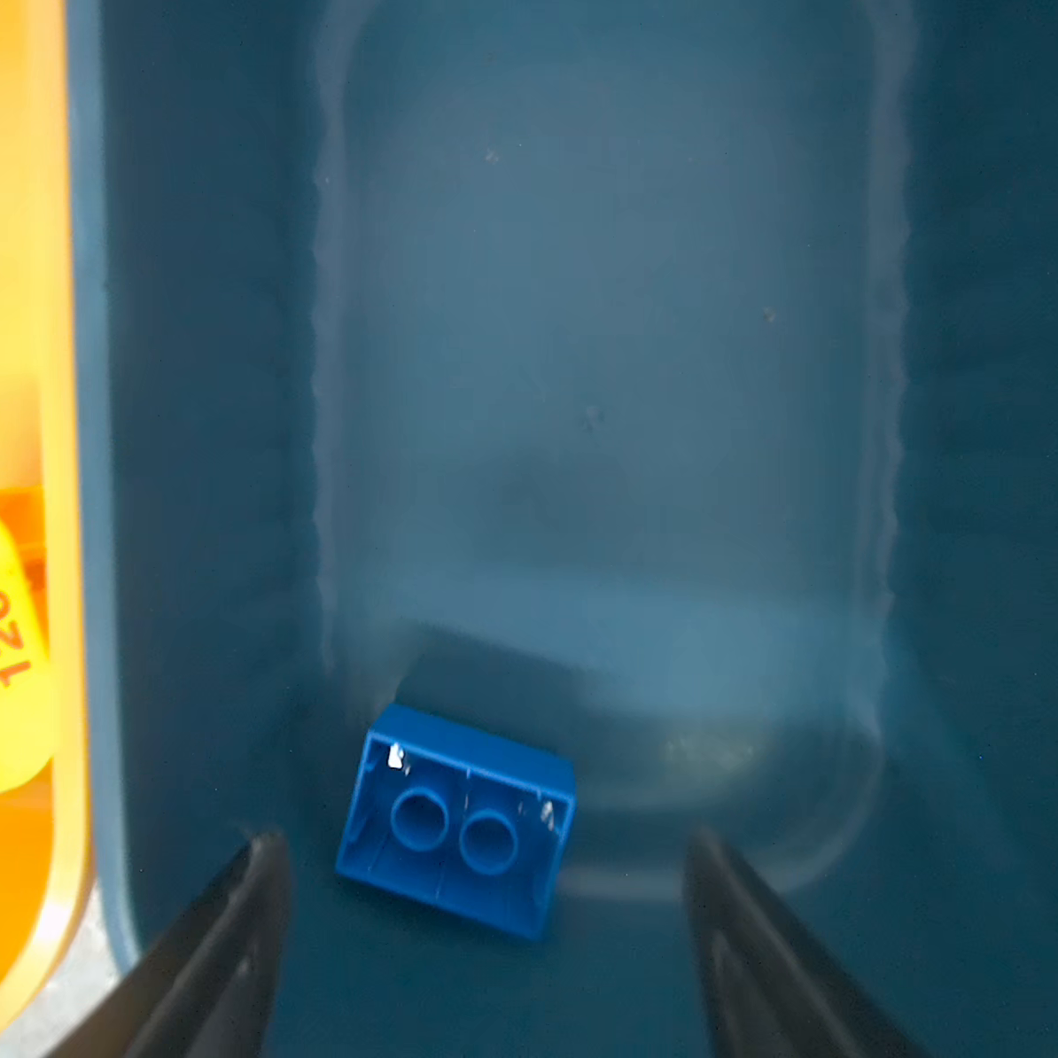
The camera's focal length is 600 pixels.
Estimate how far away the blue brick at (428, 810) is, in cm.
13.2
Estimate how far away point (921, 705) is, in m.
0.134
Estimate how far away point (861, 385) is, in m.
0.137
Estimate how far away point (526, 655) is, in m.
0.149
